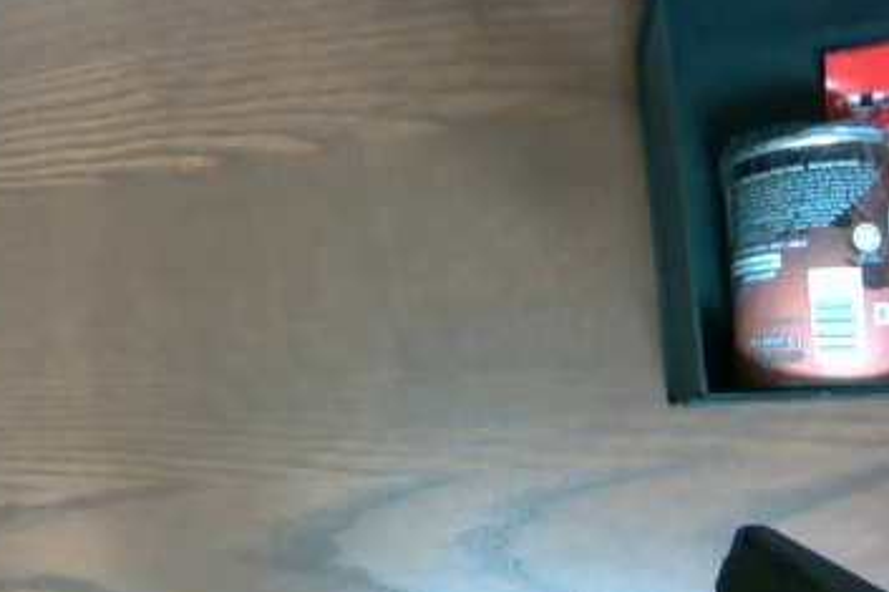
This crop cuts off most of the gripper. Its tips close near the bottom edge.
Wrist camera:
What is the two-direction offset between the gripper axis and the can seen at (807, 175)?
right 188 millimeters / down 33 millimeters

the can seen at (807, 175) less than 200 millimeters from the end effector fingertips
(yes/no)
no

